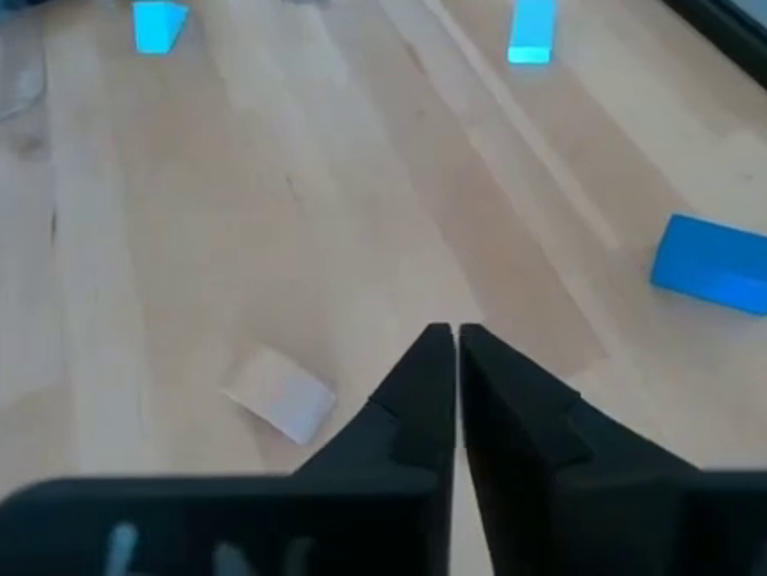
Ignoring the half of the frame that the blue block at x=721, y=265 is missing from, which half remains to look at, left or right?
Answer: Right
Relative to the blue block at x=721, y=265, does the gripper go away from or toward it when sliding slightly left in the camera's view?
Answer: Away from
